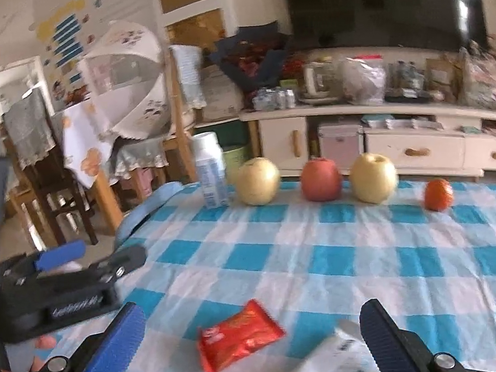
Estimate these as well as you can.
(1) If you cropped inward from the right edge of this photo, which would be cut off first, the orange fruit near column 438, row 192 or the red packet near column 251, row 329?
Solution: the orange fruit
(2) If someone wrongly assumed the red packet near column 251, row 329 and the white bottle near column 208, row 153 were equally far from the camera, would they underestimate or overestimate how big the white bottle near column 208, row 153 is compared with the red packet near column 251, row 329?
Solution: underestimate
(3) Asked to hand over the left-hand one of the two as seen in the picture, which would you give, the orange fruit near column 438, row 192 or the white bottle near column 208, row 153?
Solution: the white bottle
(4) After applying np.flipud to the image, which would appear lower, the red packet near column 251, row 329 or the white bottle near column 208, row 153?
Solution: the white bottle
